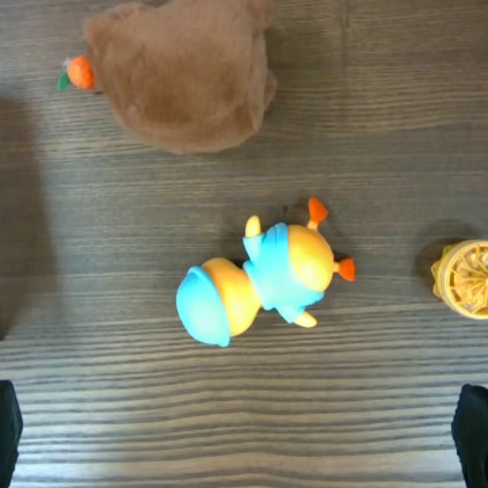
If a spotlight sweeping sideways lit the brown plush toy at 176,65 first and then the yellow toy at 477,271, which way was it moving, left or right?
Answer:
right
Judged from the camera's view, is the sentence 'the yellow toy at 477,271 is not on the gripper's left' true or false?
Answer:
true
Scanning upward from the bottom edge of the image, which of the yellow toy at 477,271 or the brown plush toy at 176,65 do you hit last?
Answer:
the brown plush toy
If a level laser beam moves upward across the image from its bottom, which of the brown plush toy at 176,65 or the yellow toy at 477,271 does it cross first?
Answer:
the yellow toy
